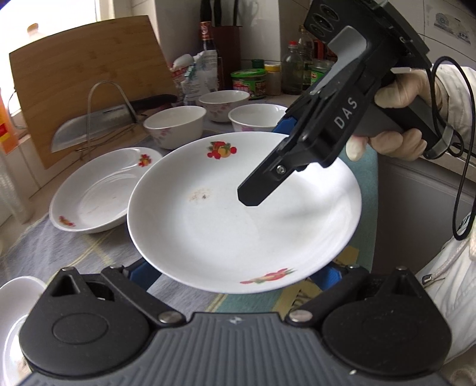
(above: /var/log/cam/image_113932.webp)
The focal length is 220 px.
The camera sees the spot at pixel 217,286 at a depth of 105 millimeters.
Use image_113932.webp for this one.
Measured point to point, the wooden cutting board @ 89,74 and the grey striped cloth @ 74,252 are 336 millimeters apart.
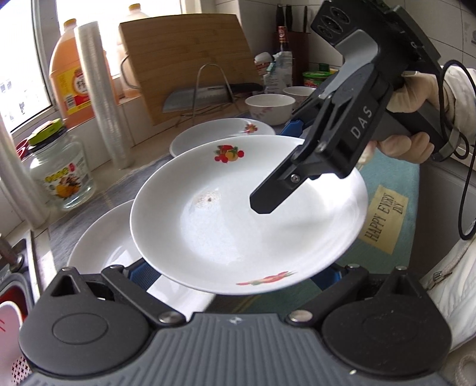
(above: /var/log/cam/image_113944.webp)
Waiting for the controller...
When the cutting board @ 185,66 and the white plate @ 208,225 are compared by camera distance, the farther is the cutting board.
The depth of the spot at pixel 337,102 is 116 millimeters.
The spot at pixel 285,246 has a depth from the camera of 151 millimeters.
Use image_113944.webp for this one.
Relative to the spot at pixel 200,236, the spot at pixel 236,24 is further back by 334 millimeters.
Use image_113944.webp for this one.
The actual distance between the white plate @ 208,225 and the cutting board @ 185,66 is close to 419 millimeters.
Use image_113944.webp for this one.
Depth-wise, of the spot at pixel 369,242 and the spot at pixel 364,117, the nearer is the spot at pixel 364,117.
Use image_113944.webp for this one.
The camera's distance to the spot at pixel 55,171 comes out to 266 millimeters.
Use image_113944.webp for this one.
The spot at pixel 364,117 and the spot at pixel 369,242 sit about 175 millimeters from each other.
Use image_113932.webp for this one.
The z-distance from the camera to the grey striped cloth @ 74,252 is 211 millimeters.
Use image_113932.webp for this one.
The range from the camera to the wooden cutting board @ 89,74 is 311 millimeters.
